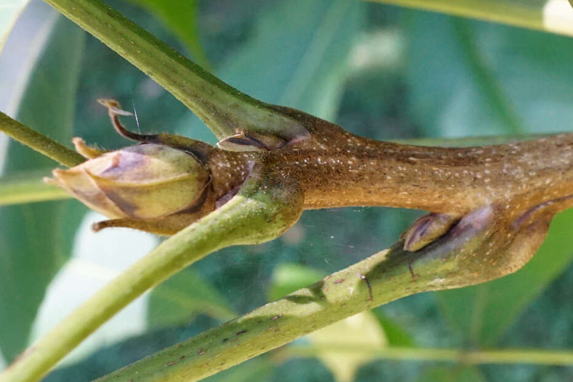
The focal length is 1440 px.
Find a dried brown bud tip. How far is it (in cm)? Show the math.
Position in the image: (138, 182)
Edges: (55, 183), (209, 180)
Size in pixels = √((209 − 55)² + (183 − 180)²) = 154 px
Real size ≈ 1.5 cm
Distance = focal length × real size / size in pixels = 1440 × 1.5 / 154 = 14.0 cm
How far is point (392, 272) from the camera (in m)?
0.153
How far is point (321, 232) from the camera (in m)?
0.172
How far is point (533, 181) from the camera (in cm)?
16.3
